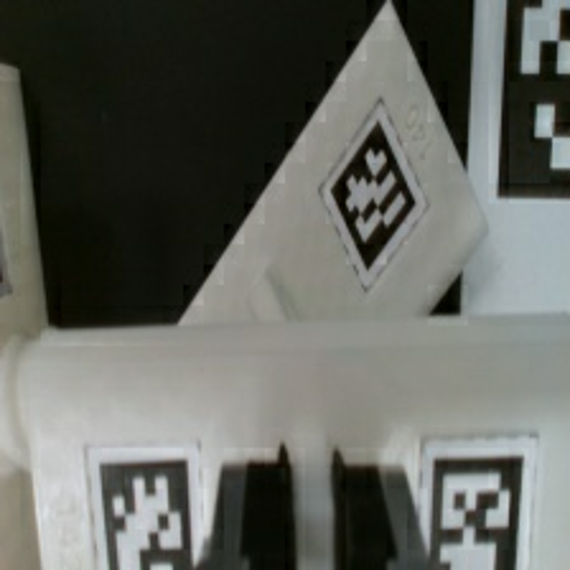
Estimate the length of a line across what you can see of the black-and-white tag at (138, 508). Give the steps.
Actual span ≈ 2.1 cm
Endpoints: (92, 508), (197, 508)
Span in the image = 197 - 92 = 105 px
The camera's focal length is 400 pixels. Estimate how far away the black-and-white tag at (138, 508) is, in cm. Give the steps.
Depth = focal length * actual span / span in the image = 400 * 2.1 / 105 = 8.0 cm
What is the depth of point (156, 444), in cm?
8.0
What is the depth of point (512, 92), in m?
0.14
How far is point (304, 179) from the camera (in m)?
0.13
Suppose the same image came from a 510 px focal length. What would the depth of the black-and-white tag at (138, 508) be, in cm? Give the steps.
Depth = focal length * actual span / span in the image = 510 * 2.1 / 105 = 10.2 cm
